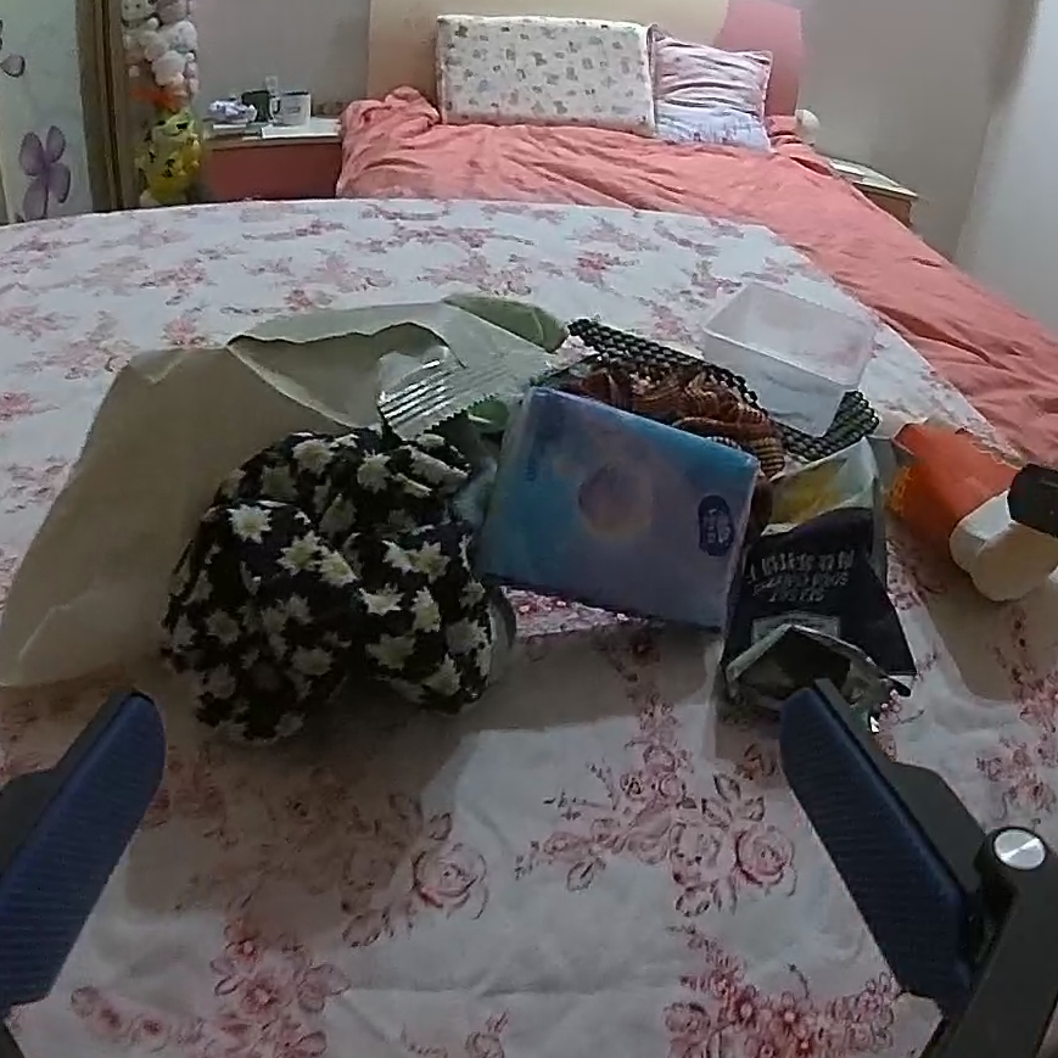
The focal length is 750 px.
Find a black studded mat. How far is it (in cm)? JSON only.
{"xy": [664, 362], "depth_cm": 28.1}
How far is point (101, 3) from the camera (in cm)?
174.6
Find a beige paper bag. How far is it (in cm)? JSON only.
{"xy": [116, 502], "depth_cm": 17.1}
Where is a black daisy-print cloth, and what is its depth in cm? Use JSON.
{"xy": [335, 587], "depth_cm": 14.4}
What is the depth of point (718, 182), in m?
1.725
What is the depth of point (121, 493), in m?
0.170
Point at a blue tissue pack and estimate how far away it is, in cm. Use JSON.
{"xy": [615, 514], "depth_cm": 19.3}
